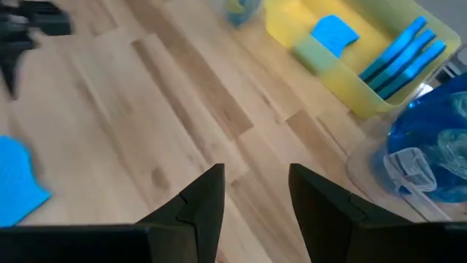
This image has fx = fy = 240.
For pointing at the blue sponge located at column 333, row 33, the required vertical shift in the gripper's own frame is up.
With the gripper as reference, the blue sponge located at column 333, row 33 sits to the right.
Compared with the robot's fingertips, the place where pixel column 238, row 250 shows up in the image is lower.
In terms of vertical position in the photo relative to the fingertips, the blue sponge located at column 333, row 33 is further up.
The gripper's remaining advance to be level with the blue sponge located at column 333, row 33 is 0.338 metres.
